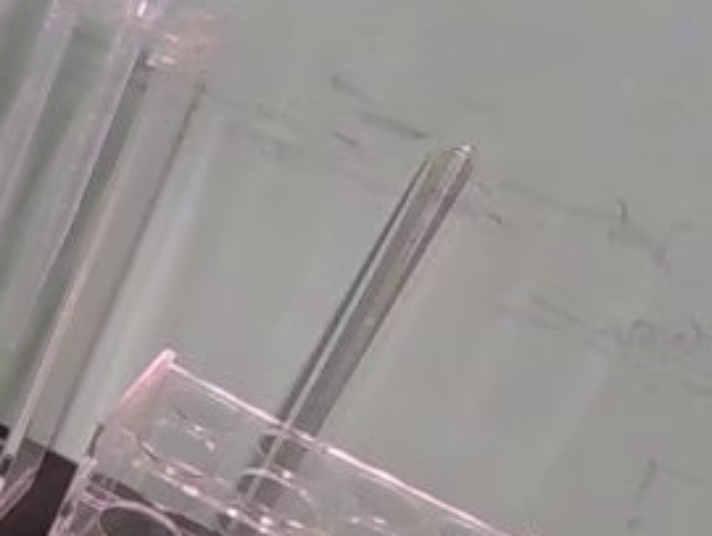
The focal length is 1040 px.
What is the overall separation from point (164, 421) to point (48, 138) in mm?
115

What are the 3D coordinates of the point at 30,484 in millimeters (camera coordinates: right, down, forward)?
(-124, 82, 381)

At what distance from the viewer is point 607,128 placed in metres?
0.358

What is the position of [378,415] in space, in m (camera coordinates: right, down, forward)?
(0.008, 0.056, 0.392)

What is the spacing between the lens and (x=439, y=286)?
378 millimetres

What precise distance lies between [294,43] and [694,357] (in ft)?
0.576

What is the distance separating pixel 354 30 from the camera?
1.184ft

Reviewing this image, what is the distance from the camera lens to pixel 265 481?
15.57 inches

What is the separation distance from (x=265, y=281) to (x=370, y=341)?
0.148ft

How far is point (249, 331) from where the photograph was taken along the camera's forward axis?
0.392m

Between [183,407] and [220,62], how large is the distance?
127 mm

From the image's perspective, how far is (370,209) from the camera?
37.4cm

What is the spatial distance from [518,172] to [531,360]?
67mm

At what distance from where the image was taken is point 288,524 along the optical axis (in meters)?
0.390

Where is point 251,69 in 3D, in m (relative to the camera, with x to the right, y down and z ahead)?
(-0.037, -0.068, 0.369)

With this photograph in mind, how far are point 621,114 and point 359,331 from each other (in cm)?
11.5

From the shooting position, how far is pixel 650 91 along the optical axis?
0.354m

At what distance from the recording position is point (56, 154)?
15.03 inches
